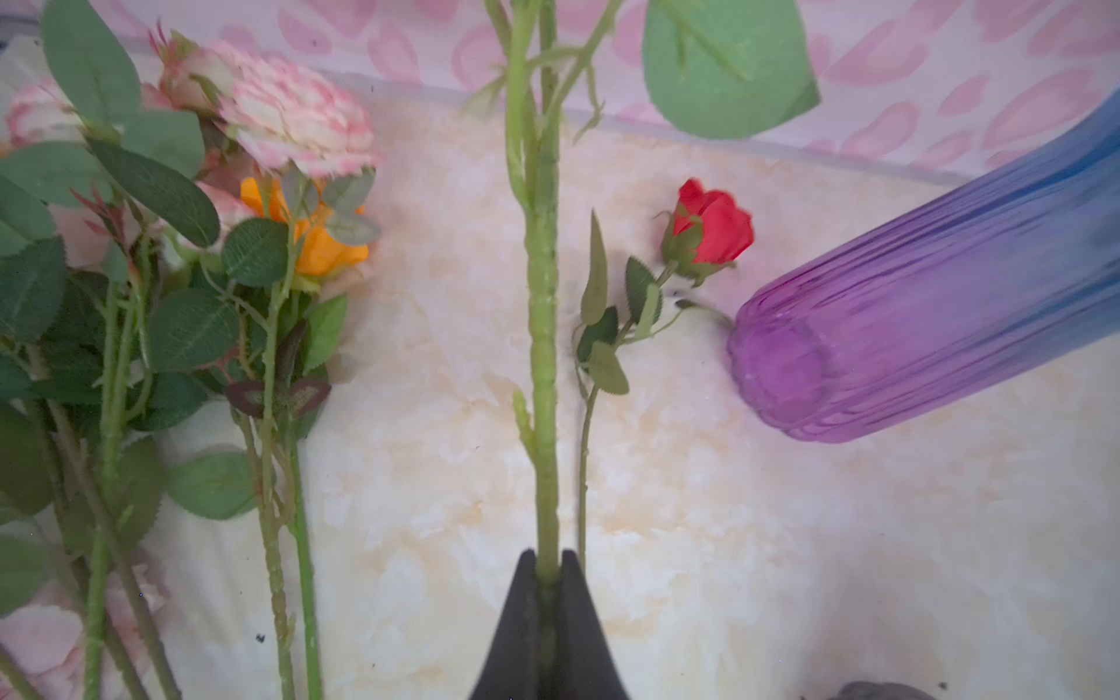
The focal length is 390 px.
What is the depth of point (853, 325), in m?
0.192
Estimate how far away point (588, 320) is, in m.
0.252
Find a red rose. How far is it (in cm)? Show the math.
Position in the image: (702, 251)
Edge pixels: (677, 206), (730, 261)
Span in pixels = √((730 − 677)² + (261 − 206)²) = 76 px
True span ≈ 5.2 cm
Depth = focal length × true span / span in pixels = 390 × 5.2 / 76 = 26.7 cm
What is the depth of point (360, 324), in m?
0.253
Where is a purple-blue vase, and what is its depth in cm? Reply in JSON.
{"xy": [977, 287], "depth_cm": 15.1}
